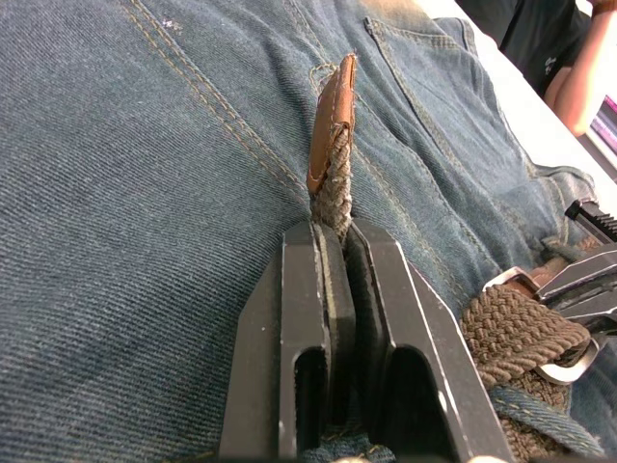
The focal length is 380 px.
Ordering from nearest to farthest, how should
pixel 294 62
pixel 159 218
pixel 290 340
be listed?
1. pixel 290 340
2. pixel 159 218
3. pixel 294 62

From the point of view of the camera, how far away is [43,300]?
7.3 cm

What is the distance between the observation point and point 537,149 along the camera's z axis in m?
0.352

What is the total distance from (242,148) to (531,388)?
0.366 feet

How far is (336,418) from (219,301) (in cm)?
3.9

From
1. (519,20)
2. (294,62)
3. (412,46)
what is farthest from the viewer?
(519,20)

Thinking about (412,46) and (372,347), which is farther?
(412,46)

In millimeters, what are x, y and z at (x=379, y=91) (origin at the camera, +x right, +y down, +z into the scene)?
(42, -81, 220)

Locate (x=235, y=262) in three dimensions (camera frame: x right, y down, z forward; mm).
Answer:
(-18, 8, 98)

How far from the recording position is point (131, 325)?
0.256ft

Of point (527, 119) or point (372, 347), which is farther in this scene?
point (527, 119)

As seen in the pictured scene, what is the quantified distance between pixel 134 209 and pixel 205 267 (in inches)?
0.87

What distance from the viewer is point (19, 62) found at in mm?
99

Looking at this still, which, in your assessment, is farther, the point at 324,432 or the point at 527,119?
the point at 527,119

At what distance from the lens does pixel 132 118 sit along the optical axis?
108 millimetres

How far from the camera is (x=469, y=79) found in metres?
0.334

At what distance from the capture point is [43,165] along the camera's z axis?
0.287ft

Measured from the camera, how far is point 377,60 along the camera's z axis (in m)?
0.249

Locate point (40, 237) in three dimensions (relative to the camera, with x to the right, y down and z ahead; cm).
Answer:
(-5.6, 0.2, 7.9)

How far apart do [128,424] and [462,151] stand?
23.6 centimetres

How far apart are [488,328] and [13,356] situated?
0.119 metres

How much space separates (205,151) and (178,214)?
1.04 inches

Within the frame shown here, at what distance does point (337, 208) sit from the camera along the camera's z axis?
8.4cm
